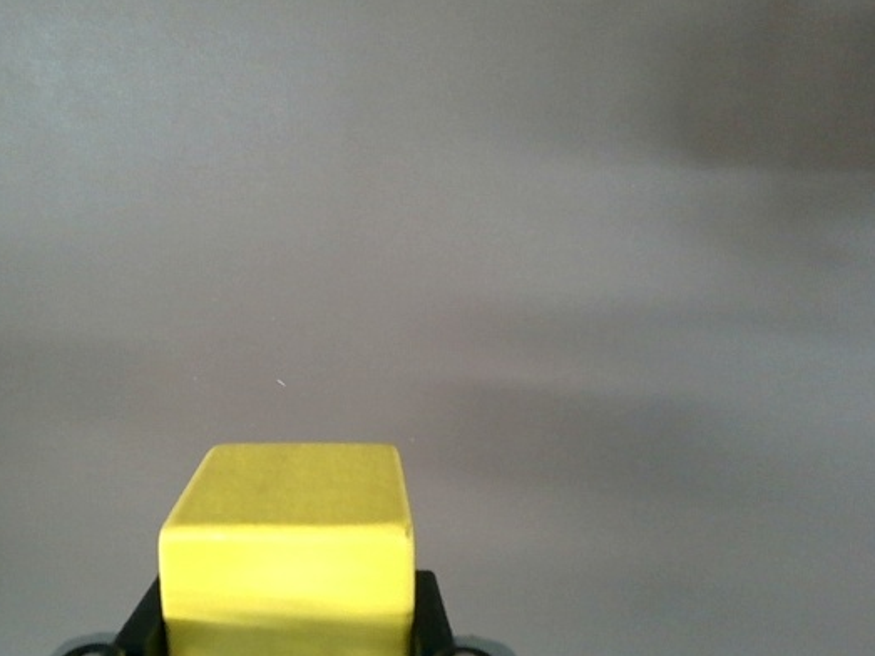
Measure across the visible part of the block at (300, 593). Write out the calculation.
Physical span: about 5.0 cm
Edge pixels: (161, 593), (414, 593)
Apparent span = 414 - 161 = 253 px
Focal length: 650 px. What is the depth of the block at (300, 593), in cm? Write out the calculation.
Depth = focal length * physical span / apparent span = 650 * 5.0 / 253 = 12.8 cm
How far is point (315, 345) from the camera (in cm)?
44.7
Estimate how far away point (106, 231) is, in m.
0.434
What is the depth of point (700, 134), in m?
0.395
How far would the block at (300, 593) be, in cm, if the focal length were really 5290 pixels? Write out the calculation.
Depth = focal length * physical span / apparent span = 5290 * 5.0 / 253 = 104.5 cm
